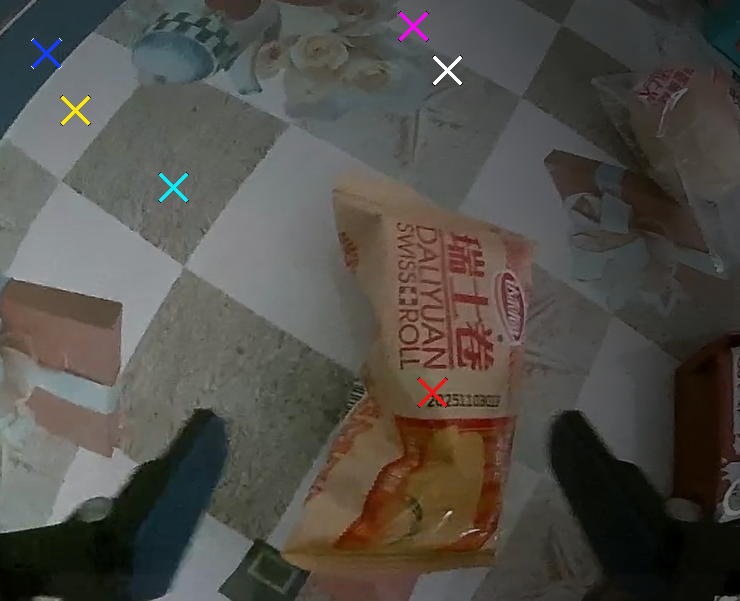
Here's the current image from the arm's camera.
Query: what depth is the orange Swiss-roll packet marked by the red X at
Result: 10.2 cm.
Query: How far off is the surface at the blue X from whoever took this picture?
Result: 15.5 cm.
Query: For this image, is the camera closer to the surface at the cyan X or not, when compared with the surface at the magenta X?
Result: Yes.
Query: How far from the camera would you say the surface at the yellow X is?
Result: 14.9 cm.
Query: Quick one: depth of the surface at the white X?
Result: 16.4 cm.
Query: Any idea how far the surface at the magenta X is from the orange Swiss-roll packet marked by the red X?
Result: 15.0 cm.
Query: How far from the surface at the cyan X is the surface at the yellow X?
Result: 6.5 cm.
